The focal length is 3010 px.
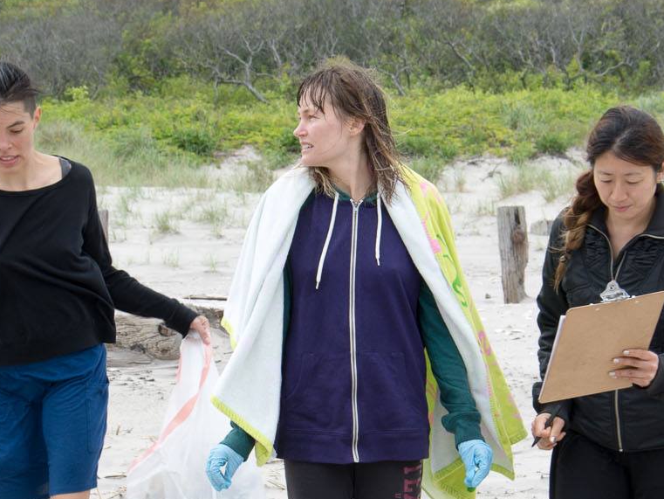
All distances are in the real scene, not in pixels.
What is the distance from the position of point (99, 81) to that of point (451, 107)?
53.8ft

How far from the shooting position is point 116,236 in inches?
1137

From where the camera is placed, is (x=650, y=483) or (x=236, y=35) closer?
(x=650, y=483)

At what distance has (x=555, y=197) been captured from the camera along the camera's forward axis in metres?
32.5

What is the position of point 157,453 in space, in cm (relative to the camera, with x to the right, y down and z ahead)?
(-50, 59, 867)

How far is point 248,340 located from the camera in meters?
7.08

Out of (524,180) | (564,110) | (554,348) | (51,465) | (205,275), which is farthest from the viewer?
(564,110)

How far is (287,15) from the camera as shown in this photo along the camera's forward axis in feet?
202

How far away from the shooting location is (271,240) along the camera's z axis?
713 centimetres

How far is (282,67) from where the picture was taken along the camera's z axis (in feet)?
191

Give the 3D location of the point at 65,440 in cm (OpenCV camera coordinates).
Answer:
(-74, 53, 834)

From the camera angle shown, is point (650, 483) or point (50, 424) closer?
point (650, 483)

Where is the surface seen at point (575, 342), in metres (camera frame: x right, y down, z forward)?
(0.54, 0.20, 6.66)

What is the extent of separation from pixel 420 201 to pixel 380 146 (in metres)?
0.17

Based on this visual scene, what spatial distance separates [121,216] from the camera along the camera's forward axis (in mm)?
30142

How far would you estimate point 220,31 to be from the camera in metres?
60.3

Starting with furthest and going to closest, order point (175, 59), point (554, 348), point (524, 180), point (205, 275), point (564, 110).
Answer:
point (175, 59), point (564, 110), point (524, 180), point (205, 275), point (554, 348)

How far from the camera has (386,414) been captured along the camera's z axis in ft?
23.2

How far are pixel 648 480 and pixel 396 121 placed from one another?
113 feet

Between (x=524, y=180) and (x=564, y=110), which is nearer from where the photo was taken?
(x=524, y=180)

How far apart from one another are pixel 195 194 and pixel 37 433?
78.4 feet

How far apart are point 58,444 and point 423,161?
1113 inches

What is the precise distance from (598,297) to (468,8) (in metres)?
54.5
